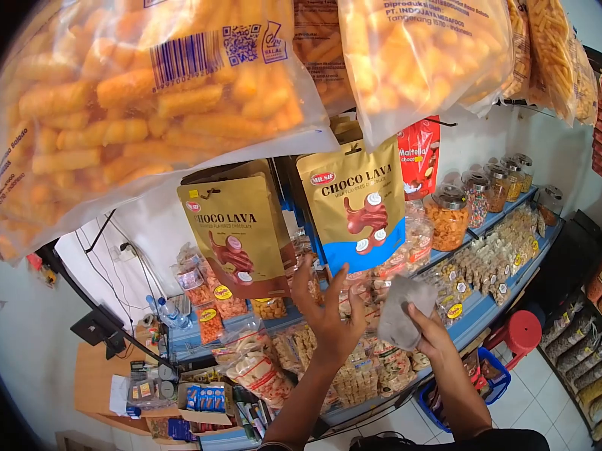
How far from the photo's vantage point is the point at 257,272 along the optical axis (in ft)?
1.227

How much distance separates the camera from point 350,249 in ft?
1.259

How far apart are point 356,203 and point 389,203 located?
6.5 cm

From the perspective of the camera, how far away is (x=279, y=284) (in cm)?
39.5

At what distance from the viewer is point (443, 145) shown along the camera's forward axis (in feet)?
3.882

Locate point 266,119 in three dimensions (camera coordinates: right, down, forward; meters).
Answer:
(-0.019, -0.054, 0.110)

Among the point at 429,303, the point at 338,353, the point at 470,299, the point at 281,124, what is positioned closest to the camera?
the point at 281,124

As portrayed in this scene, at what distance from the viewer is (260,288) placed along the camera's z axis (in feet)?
1.311

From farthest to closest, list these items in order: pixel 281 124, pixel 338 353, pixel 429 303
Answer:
pixel 429 303 → pixel 338 353 → pixel 281 124

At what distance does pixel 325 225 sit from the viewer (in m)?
0.358

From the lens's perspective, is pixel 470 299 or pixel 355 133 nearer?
pixel 355 133

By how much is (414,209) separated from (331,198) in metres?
0.784

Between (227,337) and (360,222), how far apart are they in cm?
69.3

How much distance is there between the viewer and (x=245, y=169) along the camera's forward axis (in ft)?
1.219

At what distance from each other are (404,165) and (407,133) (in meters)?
0.080

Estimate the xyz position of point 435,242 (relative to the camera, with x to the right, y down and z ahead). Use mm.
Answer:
(676, 89, 1028)

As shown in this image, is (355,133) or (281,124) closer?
(281,124)

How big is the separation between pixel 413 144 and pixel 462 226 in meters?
0.743

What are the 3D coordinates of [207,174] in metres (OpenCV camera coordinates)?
(-0.158, -0.085, 0.361)

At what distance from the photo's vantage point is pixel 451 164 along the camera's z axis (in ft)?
4.254

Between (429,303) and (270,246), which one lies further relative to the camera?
(429,303)

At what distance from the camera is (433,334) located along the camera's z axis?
37.9 centimetres

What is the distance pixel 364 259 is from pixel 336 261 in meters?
0.051
